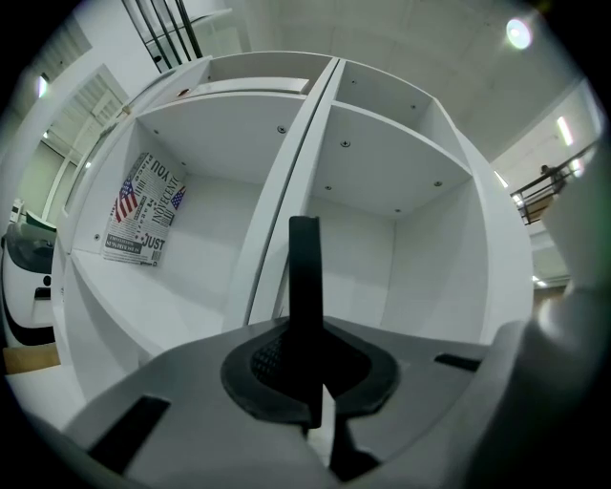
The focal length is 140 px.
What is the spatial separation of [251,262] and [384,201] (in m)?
0.33

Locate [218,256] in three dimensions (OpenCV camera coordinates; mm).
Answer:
(-222, 30, 333)

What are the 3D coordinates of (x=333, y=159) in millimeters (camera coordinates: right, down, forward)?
(50, -151, 230)

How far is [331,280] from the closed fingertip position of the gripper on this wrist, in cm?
23.7

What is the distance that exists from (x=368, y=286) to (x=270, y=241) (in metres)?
0.32

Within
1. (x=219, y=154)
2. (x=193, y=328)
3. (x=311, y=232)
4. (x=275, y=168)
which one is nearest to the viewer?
(x=311, y=232)

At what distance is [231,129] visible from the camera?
0.655 ft

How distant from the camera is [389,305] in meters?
0.32

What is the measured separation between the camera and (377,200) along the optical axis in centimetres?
31.0

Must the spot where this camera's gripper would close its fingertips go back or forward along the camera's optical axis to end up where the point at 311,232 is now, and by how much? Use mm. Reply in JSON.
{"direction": "back", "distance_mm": 25}

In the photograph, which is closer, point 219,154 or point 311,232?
point 311,232

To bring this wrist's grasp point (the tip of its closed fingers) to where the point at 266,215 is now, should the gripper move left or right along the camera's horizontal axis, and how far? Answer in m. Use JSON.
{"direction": "left", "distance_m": 0.037}

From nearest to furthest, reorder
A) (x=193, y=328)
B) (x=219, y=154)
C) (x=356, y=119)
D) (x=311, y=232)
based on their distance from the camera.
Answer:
(x=311, y=232)
(x=356, y=119)
(x=219, y=154)
(x=193, y=328)

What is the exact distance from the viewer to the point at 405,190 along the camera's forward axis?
0.25m

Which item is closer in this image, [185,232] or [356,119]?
[356,119]

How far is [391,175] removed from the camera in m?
0.22

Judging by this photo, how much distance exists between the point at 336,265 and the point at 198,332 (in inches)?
17.06

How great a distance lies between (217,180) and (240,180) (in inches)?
3.05

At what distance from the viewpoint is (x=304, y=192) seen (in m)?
0.11

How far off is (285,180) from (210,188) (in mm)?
379

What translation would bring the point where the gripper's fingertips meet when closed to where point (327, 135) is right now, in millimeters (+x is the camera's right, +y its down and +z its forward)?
(26, -218, 75)

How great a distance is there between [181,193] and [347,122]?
47.1cm

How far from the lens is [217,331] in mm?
322

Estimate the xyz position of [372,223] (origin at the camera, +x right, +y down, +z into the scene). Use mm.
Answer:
(182, -59, 368)

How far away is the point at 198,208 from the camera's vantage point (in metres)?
0.35

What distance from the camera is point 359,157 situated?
210mm
